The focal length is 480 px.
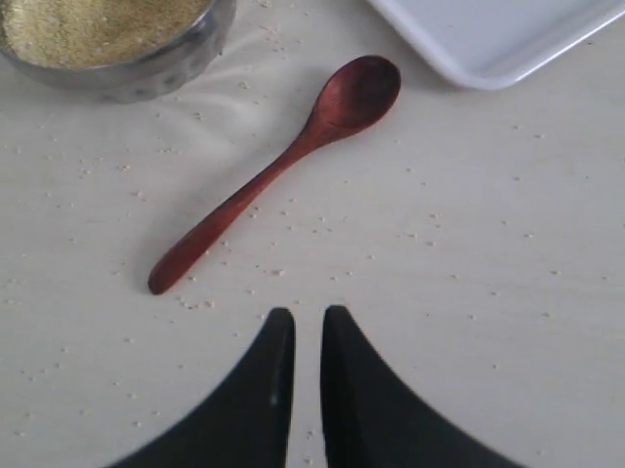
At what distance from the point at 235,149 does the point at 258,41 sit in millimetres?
79

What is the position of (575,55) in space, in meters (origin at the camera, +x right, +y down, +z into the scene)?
(0.158, -0.095, 0.290)

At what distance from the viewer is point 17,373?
24.2 centimetres

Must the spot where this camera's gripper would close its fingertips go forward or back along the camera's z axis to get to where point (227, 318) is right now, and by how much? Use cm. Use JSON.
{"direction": "forward", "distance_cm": 12.6}

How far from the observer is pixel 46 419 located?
233 mm

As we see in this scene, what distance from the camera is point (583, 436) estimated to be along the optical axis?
0.22 metres

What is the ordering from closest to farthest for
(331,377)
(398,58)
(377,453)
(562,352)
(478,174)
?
(377,453) → (331,377) → (562,352) → (478,174) → (398,58)

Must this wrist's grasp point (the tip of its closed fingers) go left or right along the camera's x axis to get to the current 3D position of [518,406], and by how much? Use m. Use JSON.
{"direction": "right", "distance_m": 0.096}

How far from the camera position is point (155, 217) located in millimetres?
270

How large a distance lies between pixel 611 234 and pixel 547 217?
1.25 inches

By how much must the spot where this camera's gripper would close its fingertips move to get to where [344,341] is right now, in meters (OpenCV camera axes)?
(0.007, -0.006, -0.023)

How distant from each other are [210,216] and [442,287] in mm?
127

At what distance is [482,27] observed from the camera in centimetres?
30.1

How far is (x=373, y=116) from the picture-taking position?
27.3cm

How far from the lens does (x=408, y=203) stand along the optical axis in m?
0.26

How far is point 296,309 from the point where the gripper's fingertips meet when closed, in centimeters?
12.7

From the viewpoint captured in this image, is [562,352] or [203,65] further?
[203,65]

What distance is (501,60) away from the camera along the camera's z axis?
29.1cm

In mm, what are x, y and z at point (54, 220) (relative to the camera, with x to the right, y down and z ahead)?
(-144, 4, 273)

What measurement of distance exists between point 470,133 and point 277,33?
0.14 m

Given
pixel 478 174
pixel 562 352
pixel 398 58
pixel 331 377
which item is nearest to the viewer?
pixel 331 377

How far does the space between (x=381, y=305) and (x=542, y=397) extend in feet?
0.27

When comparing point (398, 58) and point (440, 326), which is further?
point (398, 58)

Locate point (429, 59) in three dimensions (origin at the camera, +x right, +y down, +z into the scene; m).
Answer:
(0.071, -0.092, 0.290)

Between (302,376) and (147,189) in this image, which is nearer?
(302,376)

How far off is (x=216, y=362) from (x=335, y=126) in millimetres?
142

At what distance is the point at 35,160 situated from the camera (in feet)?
0.95
